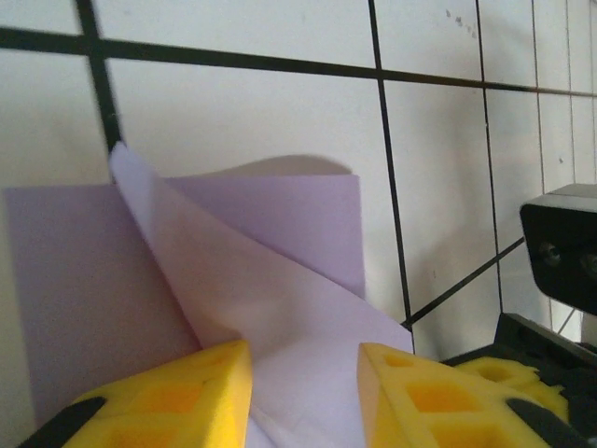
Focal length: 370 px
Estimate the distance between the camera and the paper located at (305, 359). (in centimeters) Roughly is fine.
11 centimeters

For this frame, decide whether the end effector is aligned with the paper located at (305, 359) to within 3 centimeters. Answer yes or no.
yes

